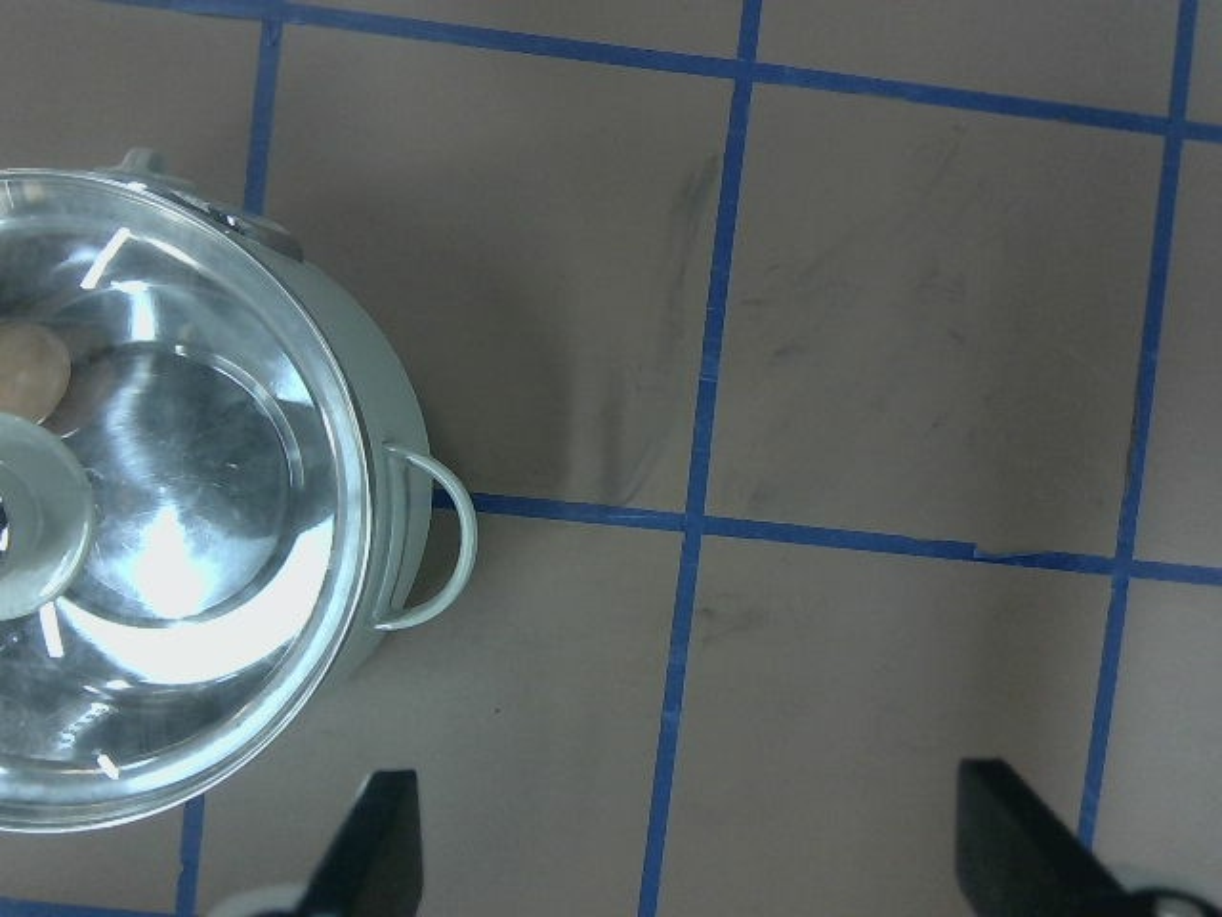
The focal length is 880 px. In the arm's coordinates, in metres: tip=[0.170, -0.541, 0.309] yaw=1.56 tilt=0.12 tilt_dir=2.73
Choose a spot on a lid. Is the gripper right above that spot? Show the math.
Lid: at (184, 501)
Spot straight below the gripper: (614, 577)
Offset right in the picture ≈ -0.200 m
Offset up in the picture ≈ 0.045 m
Picture right, in the arm's axes = (cos(yaw), sin(yaw)) = (cos(1.56), sin(1.56)) = (0.011, 1.000)
Picture up, in the arm's axes = (-sin(yaw), cos(yaw)) = (-1.000, 0.011)
Move = offset right × picture right + offset up × picture up = -0.200 × (0.011, 1.000) + 0.045 × (-1.000, 0.011) = (-0.047, -0.200) m
Target = tip + move = (0.170, -0.541) + (-0.047, -0.200) = (0.123, -0.741) m
Distance to move = √((-0.047)² + (-0.200)²) = 0.205 m
Lined up (within 0.02 m)? 0.205 ≥ 0.02, so no
